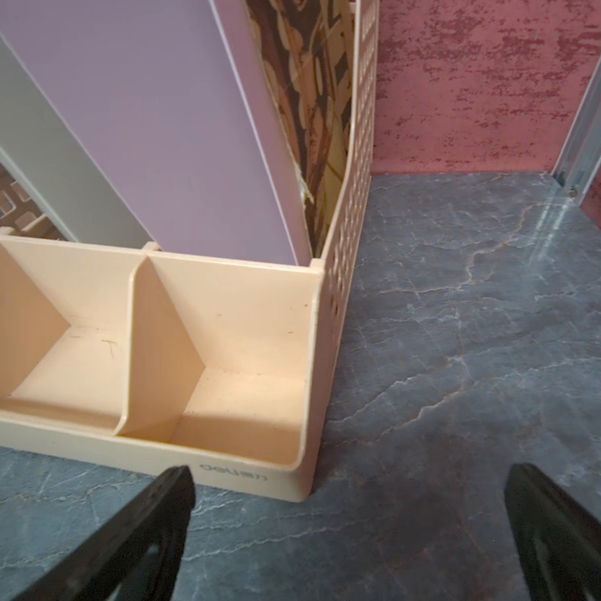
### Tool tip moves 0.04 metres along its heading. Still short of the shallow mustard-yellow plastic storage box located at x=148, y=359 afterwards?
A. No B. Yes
B

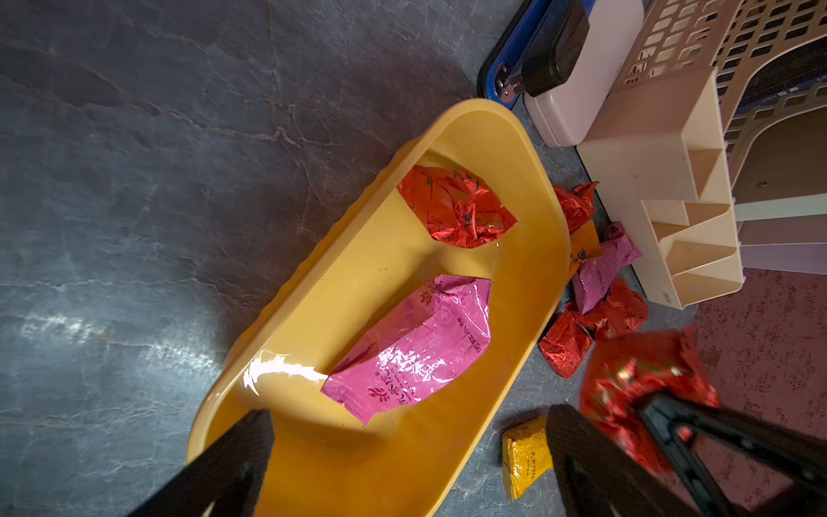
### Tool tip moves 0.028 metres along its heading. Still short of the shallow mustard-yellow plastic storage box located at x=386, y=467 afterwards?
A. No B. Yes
B

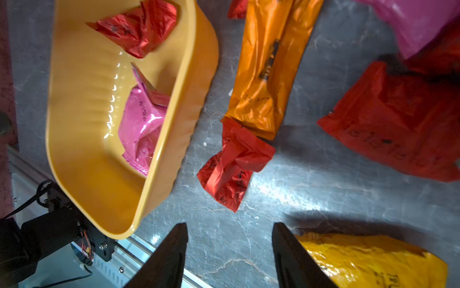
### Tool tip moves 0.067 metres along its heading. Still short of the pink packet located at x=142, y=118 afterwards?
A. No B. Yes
B

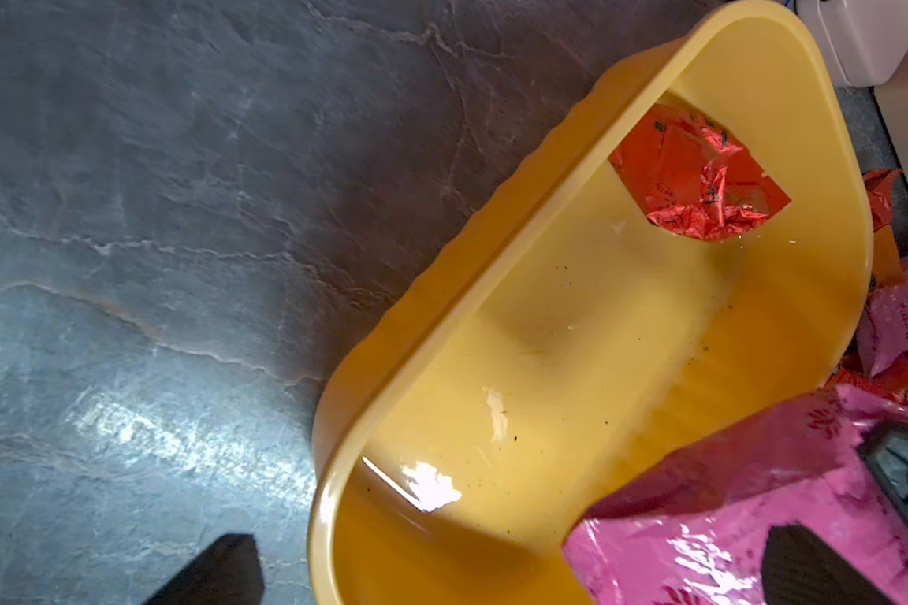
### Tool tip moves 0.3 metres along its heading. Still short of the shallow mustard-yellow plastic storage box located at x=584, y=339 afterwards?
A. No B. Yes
A

